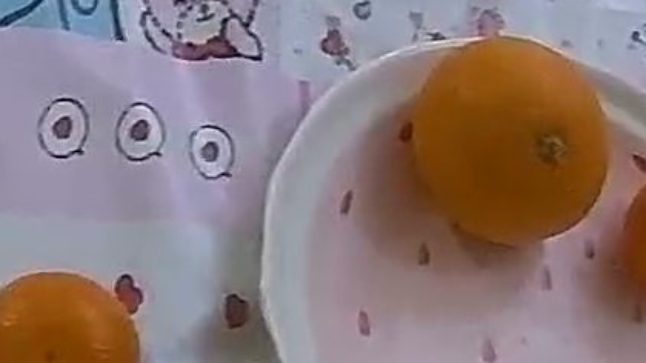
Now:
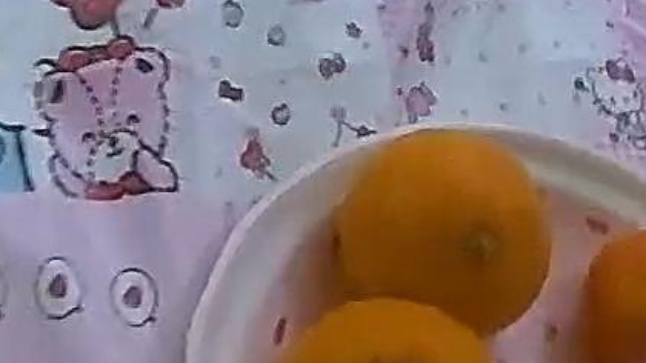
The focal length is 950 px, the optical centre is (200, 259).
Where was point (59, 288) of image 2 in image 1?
[140, 133]
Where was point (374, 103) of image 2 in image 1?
[450, 15]
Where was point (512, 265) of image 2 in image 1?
[576, 171]
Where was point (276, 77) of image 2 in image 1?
out of view
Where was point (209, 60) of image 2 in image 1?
out of view
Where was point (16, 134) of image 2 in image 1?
out of view
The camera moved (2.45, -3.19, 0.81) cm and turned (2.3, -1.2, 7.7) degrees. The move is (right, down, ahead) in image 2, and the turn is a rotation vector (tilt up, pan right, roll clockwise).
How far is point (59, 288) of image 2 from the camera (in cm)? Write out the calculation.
Same point in image 1: (140, 133)
Lens distortion: small
With the camera's turn undone = (140, 133) rotated by (-2.3, 1.2, -7.7) degrees = (146, 179)
Parallax in y = 179 - 288 = -109 px
Pixels from centre = 179 - 259 = -80 px
Depth = (focal length × move down - pixels from centre × move ahead) / parallax = (950 × (-3.19) - (-80) × 0.81) / (-109) = (-3030.5 - (-64.8)) / (-109) = -2965.7 / (-109) = 27.2 cm
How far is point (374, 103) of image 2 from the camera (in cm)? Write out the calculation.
Same point in image 1: (450, 15)
Lens distortion: too large to triangulate
Depth by eye ≈ 31.4 cm
